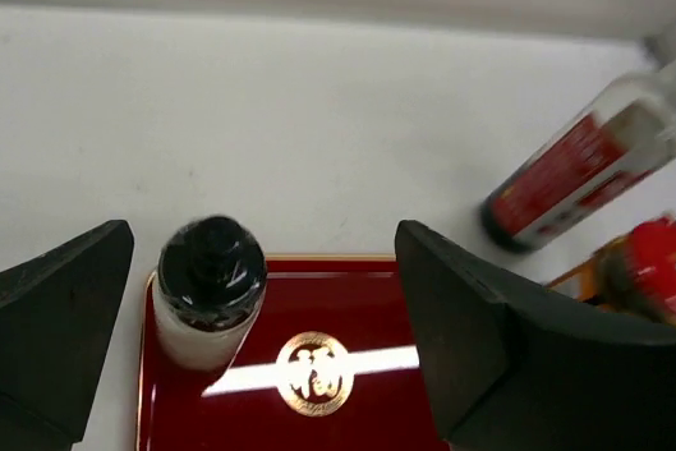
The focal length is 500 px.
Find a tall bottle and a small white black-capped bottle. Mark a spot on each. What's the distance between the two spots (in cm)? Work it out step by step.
Tall bottle: at (637, 125), depth: about 32.4 cm
Small white black-capped bottle: at (211, 275), depth: about 24.9 cm
Gap in the image plane: about 28.2 cm
Depth gap = 32.4 - 24.9 = 7.5 cm
Total distance = sqrt(gap in the image plane^2 + depth gap^2) = sqrt(28.2^2 + 7.5^2) = 29.2 cm
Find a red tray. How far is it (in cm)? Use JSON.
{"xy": [344, 409], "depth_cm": 34.5}
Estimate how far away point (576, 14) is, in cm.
66.2
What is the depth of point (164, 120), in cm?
44.8
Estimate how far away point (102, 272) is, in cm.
13.0
